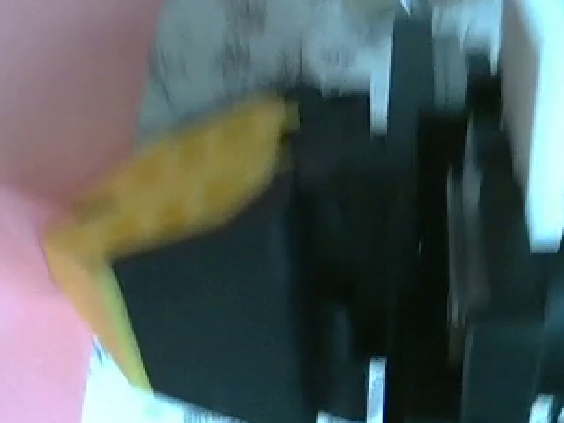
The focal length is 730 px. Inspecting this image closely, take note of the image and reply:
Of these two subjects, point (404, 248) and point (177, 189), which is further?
point (177, 189)

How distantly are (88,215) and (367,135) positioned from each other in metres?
0.066

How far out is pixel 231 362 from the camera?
5.56 inches

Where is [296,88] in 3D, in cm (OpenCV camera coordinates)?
(0.3, -2.7, 16.0)

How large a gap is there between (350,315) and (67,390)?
3.09 inches

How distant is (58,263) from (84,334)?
0.088 feet

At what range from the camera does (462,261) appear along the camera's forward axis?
0.359 ft

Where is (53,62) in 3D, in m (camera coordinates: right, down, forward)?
(-0.053, -0.034, 0.168)

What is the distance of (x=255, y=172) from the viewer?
13.7 cm

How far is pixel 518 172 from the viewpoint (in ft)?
0.384

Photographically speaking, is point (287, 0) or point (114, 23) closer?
point (114, 23)

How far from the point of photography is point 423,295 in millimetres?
129

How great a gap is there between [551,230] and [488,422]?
0.031m

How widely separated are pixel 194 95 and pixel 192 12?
22 millimetres

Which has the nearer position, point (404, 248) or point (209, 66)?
point (404, 248)

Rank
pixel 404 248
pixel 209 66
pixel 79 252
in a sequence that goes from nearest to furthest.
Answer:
pixel 404 248 → pixel 79 252 → pixel 209 66

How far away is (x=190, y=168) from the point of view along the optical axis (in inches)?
6.03

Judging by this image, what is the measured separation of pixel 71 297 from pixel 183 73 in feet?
0.222

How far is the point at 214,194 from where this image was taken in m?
0.138

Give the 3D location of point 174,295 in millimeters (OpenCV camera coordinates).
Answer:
(-20, 16, 134)

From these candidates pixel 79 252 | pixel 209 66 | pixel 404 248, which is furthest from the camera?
pixel 209 66

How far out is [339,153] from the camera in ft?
0.423

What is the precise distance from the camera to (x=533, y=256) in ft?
0.342
